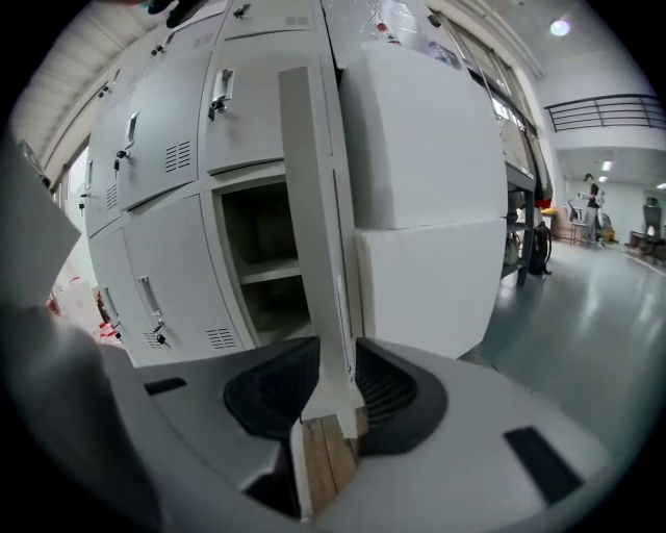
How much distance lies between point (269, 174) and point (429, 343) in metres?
0.568

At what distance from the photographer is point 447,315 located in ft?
1.183

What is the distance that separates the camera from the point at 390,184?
0.268 metres

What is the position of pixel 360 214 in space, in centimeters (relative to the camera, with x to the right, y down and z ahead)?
(6.5, -12.5, 39.6)

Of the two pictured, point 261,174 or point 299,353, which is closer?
point 299,353

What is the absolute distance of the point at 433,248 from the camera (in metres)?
0.299

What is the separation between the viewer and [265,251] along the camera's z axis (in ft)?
2.194

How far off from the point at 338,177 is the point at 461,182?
296 mm

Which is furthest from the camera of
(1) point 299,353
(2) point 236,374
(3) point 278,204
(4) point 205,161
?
(3) point 278,204

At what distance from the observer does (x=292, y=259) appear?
0.486m

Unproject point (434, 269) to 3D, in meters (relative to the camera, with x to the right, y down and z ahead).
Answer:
(0.217, 0.014, 0.313)

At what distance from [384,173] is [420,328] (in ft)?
1.196

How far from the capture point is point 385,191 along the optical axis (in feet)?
0.937

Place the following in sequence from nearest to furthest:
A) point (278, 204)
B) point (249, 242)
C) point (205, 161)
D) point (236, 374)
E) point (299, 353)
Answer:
point (236, 374)
point (299, 353)
point (205, 161)
point (249, 242)
point (278, 204)

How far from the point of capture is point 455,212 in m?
0.308

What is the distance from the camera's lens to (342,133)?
28.3 centimetres

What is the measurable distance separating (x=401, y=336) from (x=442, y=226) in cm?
26.8

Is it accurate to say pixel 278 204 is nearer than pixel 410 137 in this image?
No

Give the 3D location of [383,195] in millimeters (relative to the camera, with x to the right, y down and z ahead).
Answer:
(96, -137, 295)

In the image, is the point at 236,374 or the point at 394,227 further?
the point at 394,227

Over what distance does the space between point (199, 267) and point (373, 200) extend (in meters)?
0.419

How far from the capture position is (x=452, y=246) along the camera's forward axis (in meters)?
0.309

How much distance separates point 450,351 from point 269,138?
75.6cm
